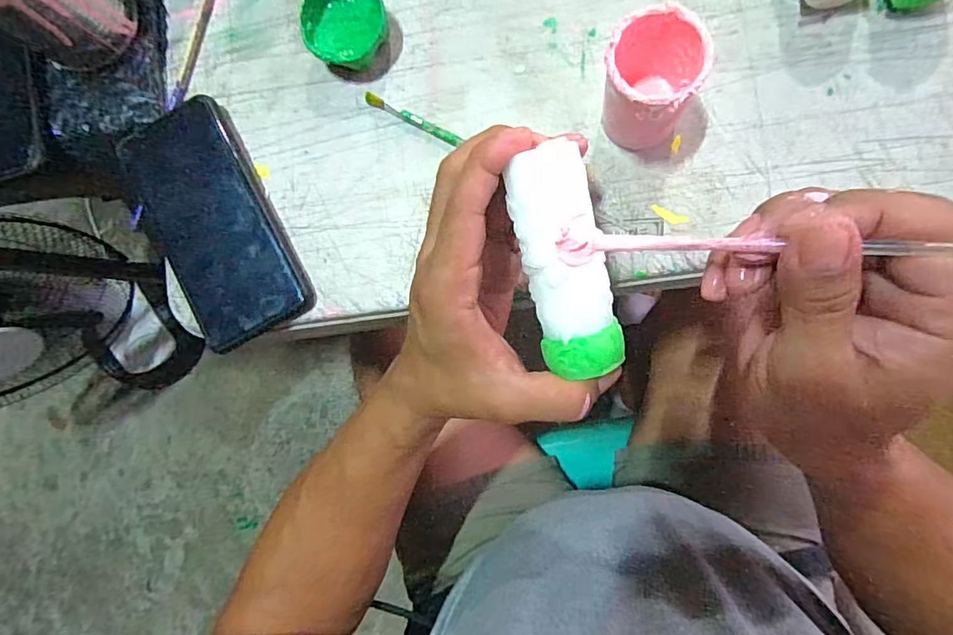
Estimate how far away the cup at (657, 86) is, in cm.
27.2
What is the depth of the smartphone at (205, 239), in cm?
32.7
